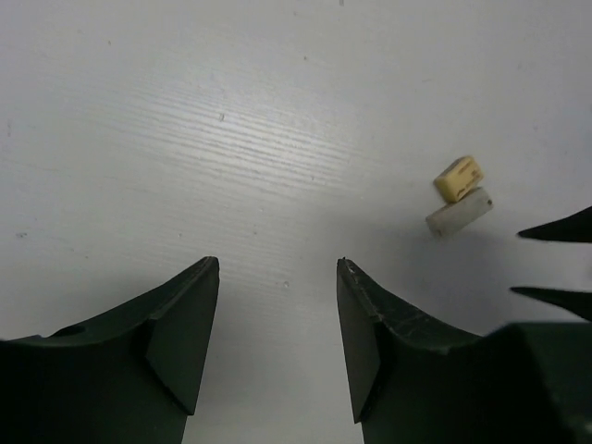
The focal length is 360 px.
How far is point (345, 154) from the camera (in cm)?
26.8
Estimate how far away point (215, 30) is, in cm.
24.0
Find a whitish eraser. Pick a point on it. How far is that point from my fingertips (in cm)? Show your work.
Where the fingertips would meet: at (275, 266), depth: about 14.9 cm
Whitish eraser: at (455, 216), depth: about 28.2 cm
Forward = object depth - fingertip depth = 28.2 - 14.9 = 13.3 cm
Right of the fingertips: about 13.5 cm
Down from the fingertips: about -2.3 cm
Total distance = sqrt(forward^2 + right^2 + down^2) = sqrt(13.3^2 + 13.5^2 + (-2.3)^2) = 19.1 cm
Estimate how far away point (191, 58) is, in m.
0.237
